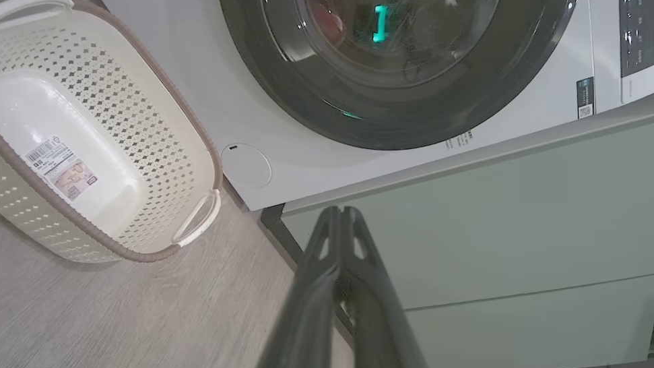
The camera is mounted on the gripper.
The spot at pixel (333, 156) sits 65.4 centimeters from the camera.
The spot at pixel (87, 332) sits 46.4 centimeters from the camera.
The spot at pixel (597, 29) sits 42.6 centimeters from the camera.
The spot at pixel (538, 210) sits 63.4 centimeters from the camera.
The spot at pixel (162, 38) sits 59.4 centimeters from the camera.
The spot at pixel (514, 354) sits 96.4 centimeters from the camera.
